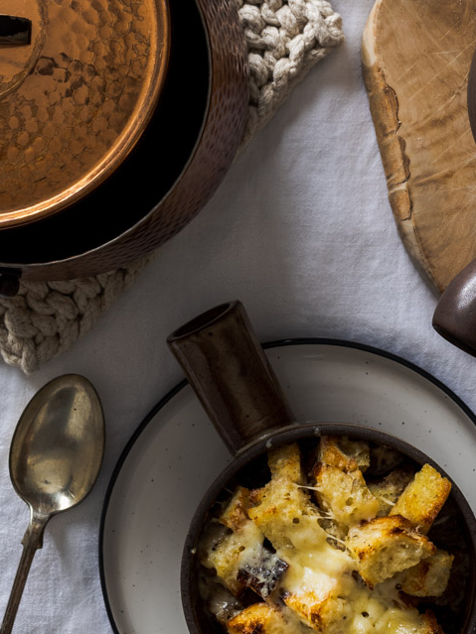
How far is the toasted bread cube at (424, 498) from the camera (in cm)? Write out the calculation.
Opposite edges: (438, 471), (408, 521)
True size ≈ 2.7 cm
Apparent size = √((438 - 408)² + (521 - 471)²) = 58 px
Focal length ≈ 2200 px
Distance from the camera = focal length × true size / apparent size = 2200 × 2.7 / 58 = 102.4 cm
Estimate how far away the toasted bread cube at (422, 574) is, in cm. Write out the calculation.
Opposite edges: (435, 547), (415, 597)
True size ≈ 2.5 cm
Apparent size = √((435 - 415)² + (597 - 547)²) = 54 px
Distance from the camera = focal length × true size / apparent size = 2200 × 2.5 / 54 = 101.9 cm
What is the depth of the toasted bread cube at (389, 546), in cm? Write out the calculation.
Opposite edges: (357, 569), (426, 535)
True size ≈ 3.5 cm
Apparent size = √((426 - 357)² + (569 - 535)²) = 77 px
Distance from the camera = focal length × true size / apparent size = 2200 × 3.5 / 77 = 100.0 cm
